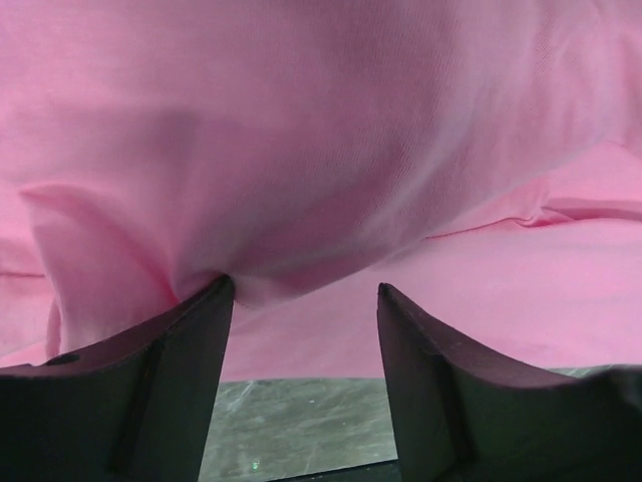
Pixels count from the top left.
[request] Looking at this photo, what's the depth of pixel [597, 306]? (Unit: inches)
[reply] 8.8 in
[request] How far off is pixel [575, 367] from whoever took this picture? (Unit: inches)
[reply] 10.3 in
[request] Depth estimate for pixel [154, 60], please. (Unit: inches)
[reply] 3.8 in
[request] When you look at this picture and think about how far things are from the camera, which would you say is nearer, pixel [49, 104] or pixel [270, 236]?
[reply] Pixel [49, 104]
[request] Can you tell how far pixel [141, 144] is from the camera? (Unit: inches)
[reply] 4.3 in
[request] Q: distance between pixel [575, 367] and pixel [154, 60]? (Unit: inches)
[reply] 11.8 in
